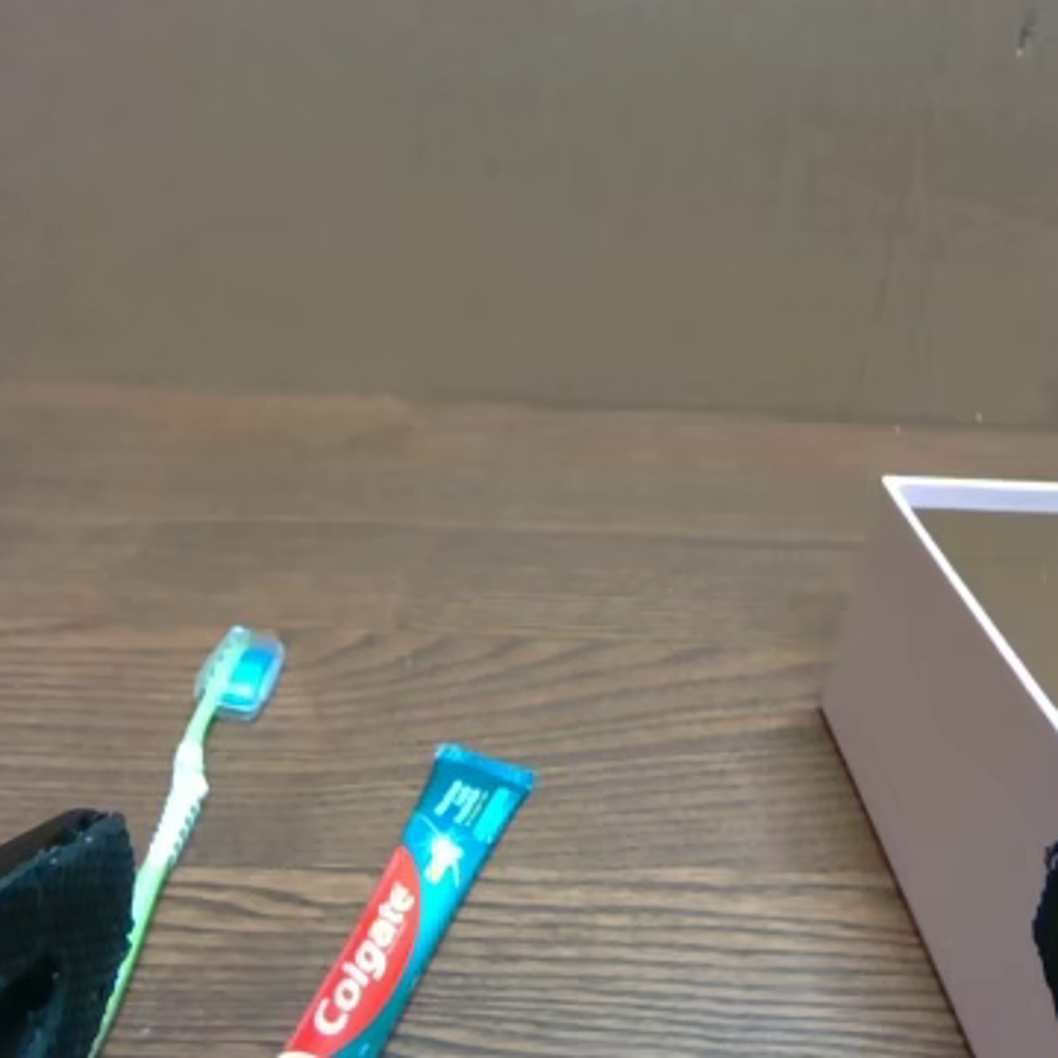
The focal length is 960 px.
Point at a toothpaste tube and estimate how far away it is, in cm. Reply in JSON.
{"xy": [477, 789], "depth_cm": 31.5}
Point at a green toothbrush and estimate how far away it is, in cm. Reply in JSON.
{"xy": [242, 665], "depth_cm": 35.8}
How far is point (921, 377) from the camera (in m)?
0.621
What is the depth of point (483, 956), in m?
0.272
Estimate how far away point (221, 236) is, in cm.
55.4
